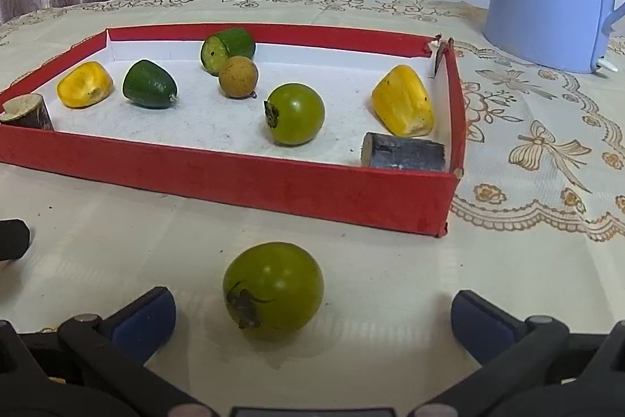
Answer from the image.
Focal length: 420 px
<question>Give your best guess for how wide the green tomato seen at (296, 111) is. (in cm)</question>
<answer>That'd be about 3.3 centimeters.</answer>
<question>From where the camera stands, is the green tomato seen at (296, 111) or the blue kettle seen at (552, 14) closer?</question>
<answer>The green tomato is closer.</answer>
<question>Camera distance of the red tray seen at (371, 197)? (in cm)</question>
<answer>Depth: 17.7 centimeters.</answer>
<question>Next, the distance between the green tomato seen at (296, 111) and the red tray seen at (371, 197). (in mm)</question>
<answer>Just about 76 millimeters.</answer>
